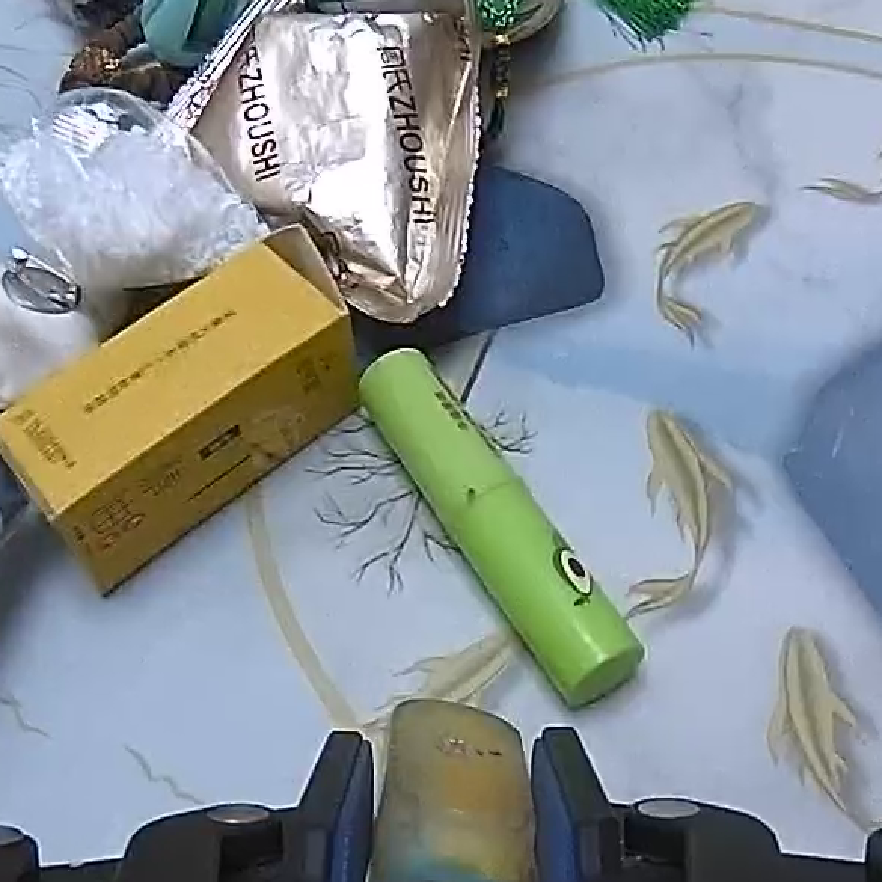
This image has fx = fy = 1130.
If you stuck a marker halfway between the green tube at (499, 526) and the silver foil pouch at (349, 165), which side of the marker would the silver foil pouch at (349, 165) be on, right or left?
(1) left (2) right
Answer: (1)
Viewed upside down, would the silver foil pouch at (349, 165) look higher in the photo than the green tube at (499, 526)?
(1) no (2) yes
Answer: (1)
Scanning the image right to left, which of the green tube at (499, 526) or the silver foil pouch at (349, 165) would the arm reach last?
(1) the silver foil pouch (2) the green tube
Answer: (1)
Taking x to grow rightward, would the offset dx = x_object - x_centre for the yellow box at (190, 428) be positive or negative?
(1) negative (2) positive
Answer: (1)
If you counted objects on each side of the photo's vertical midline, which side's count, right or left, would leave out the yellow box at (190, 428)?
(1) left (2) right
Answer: (2)
